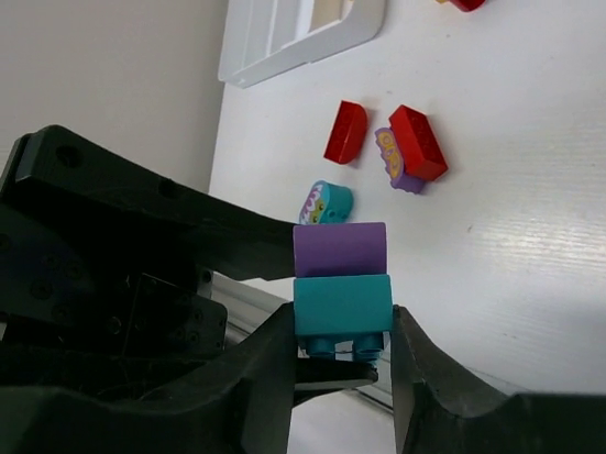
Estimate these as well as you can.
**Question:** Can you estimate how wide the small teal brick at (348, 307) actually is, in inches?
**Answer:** 0.7in

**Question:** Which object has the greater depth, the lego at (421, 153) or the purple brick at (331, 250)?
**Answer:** The lego

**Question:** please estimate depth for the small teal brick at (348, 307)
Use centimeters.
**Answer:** 13.6cm

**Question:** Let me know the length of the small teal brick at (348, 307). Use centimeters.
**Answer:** 3.1cm

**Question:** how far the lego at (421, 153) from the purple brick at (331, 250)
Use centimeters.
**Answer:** 22.9cm

